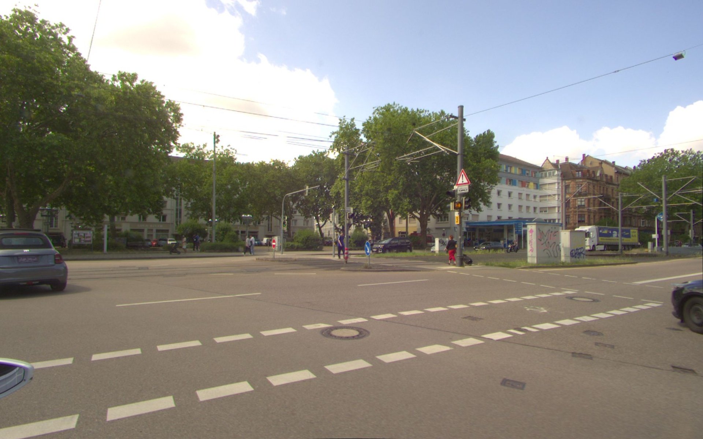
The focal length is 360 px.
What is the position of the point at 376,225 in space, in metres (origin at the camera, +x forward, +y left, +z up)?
(77.07, -5.20, 0.22)

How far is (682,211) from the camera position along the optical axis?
72.9m

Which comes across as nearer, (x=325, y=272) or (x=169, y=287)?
(x=169, y=287)

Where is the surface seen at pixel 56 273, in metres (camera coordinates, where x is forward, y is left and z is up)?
(8.72, 7.15, -1.11)

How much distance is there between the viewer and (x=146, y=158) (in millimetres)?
30979

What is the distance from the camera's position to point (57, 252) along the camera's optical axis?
348 inches

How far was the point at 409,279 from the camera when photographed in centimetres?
1265

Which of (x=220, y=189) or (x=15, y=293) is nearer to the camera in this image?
(x=15, y=293)

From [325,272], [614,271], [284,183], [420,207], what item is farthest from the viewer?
[284,183]

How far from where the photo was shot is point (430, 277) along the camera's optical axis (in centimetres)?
1339

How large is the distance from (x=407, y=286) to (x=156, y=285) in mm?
7311

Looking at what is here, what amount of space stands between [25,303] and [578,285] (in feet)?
50.2

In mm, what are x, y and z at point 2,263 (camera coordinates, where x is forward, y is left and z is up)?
(7986, 7777, -792)

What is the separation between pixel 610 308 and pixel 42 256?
1344 cm

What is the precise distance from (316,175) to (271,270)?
188 ft

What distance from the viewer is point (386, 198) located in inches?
1918

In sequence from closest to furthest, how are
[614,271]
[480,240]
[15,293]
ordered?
[15,293] < [614,271] < [480,240]

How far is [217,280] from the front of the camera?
457 inches

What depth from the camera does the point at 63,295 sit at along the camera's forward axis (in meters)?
8.45

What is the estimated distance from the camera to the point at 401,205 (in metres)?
46.1

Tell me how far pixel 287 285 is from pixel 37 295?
231 inches

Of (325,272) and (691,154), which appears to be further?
(691,154)

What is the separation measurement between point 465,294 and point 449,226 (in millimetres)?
64330
